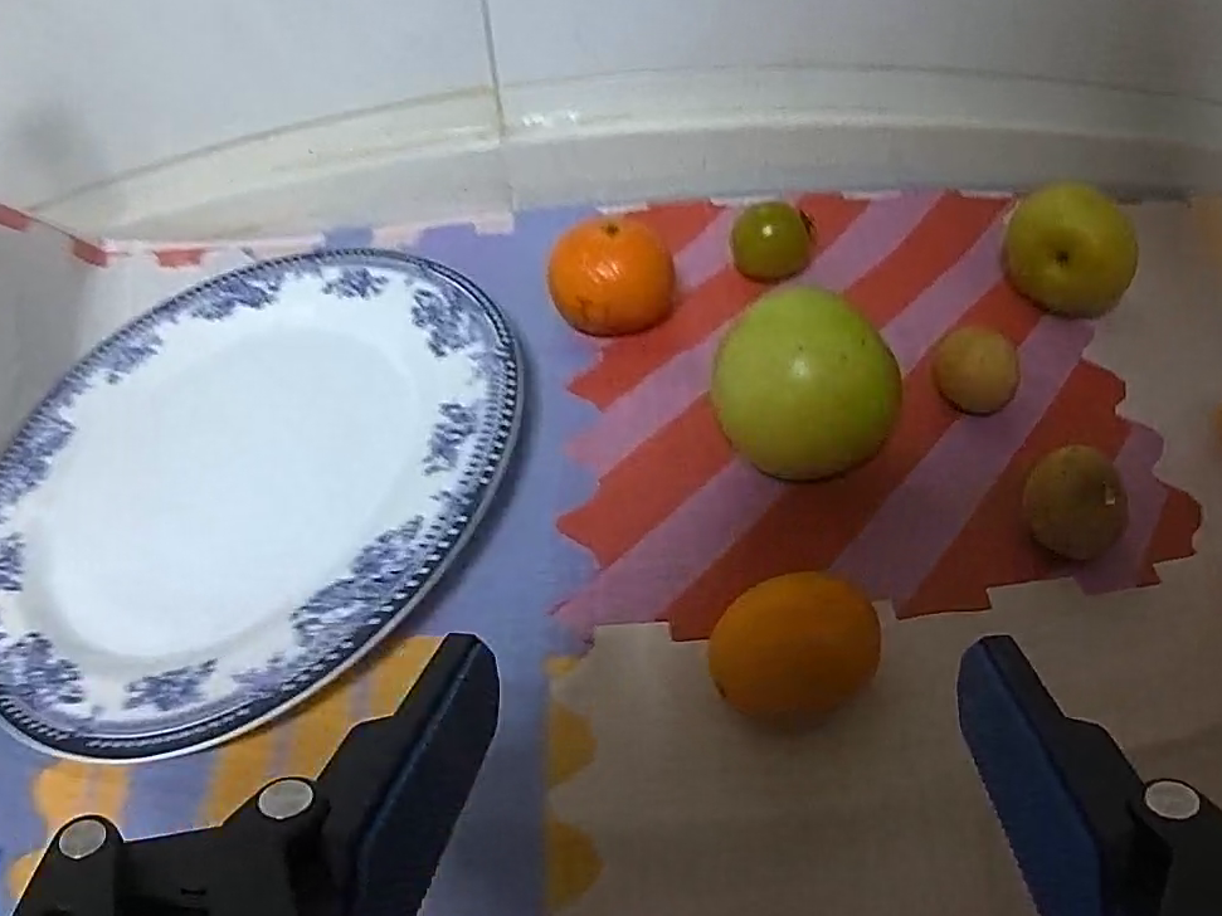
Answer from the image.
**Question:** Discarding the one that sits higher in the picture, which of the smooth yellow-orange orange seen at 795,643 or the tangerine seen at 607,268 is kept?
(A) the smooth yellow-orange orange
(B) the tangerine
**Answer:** A

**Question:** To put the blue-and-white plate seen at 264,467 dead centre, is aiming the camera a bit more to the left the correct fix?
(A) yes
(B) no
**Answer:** A

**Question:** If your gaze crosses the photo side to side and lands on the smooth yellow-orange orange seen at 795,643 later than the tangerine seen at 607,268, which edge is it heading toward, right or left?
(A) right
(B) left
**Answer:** A

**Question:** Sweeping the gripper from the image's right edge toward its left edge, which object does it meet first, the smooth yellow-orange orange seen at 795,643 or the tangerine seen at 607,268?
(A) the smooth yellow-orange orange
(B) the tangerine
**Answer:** A

